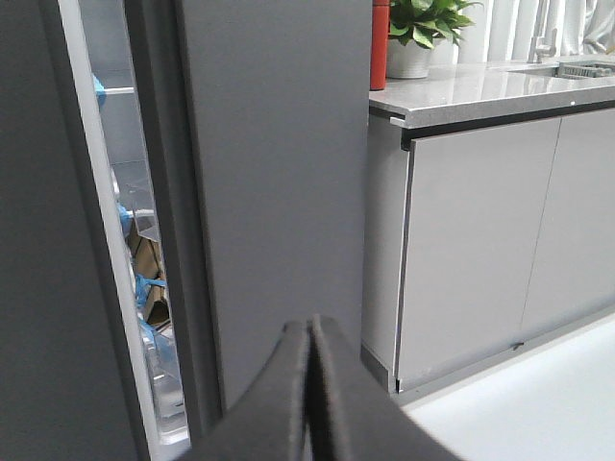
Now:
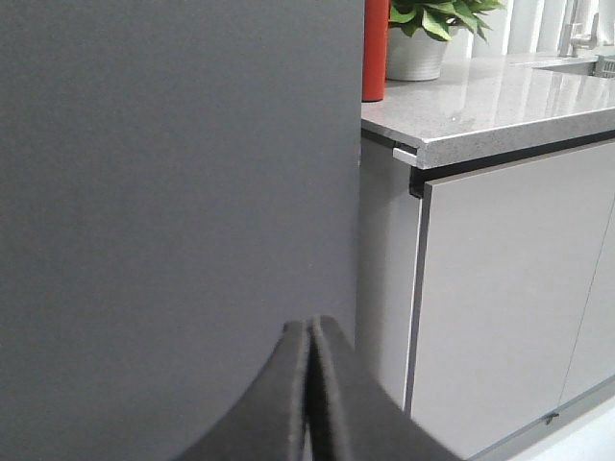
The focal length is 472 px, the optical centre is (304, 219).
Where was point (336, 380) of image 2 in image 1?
on the gripper
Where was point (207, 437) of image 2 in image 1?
on the gripper
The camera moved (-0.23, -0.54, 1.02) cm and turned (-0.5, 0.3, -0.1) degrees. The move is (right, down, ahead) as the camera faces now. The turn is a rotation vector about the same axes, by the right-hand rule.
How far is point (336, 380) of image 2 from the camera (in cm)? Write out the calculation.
Match in image 1: it moves with the camera, so can't triangulate
Estimated depth: about 8.4 cm
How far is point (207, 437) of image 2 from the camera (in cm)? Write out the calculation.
Match in image 1: it moves with the camera, so can't triangulate
Estimated depth: about 6.7 cm
